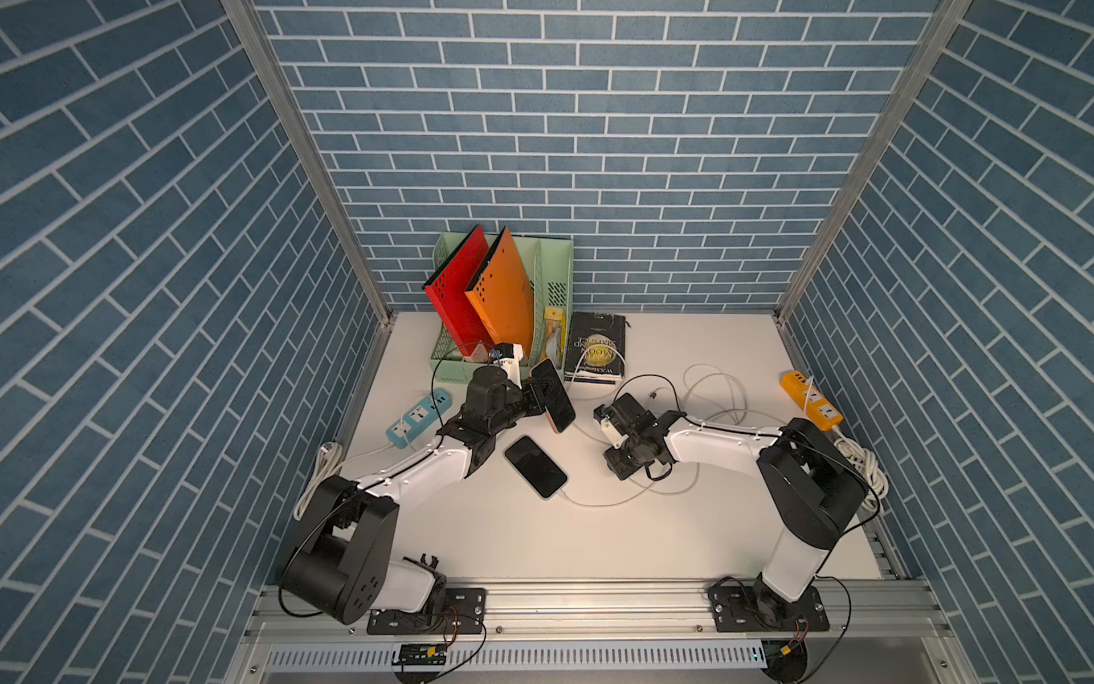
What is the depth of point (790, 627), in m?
0.73
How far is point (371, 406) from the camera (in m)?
1.04
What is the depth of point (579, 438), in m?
0.98
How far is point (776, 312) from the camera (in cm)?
127.4
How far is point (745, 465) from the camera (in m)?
0.54
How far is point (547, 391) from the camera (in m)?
0.84
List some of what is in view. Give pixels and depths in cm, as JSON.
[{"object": "phone with blue case", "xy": [544, 476], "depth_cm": 91.3}, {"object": "yellow item in organizer", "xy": [555, 347], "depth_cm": 109.6}, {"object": "black book", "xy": [596, 354], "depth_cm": 110.2}, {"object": "green plastic file organizer", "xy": [547, 264], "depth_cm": 106.9}, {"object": "orange power strip", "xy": [797, 385], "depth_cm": 104.4}, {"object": "red folder", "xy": [447, 287], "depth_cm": 88.7}]
